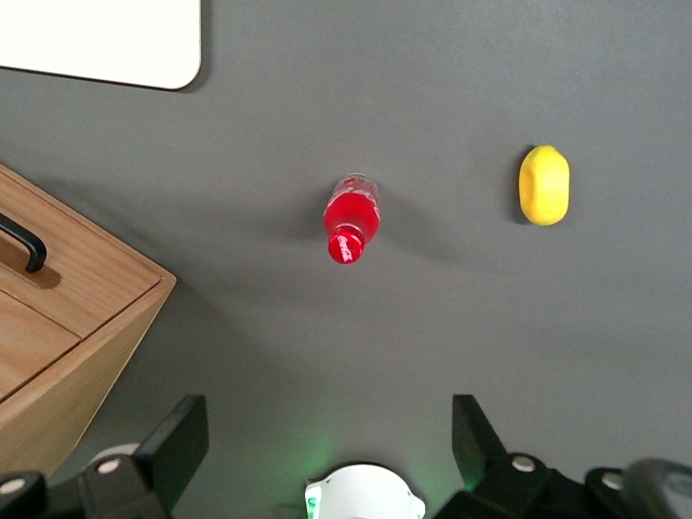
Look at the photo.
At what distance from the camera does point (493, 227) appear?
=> Estimated at 48.8 centimeters.
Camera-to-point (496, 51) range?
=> About 42.0 centimeters.
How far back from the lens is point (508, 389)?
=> It's 57.0 centimeters away.
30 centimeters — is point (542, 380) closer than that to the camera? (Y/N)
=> N.
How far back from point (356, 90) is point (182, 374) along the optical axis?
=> Point (182, 374) is 15.1 centimeters farther back.
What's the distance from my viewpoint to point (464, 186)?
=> 47.2 centimeters from the camera.
